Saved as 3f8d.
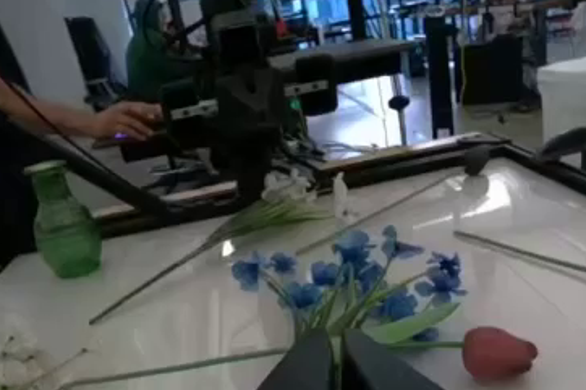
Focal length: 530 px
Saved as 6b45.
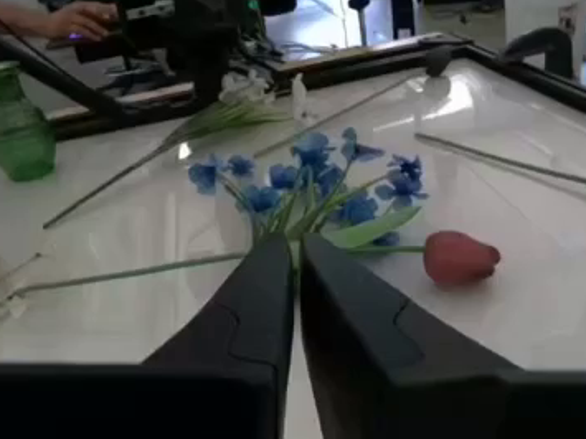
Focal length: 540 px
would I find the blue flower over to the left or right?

right

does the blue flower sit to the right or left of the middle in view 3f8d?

right

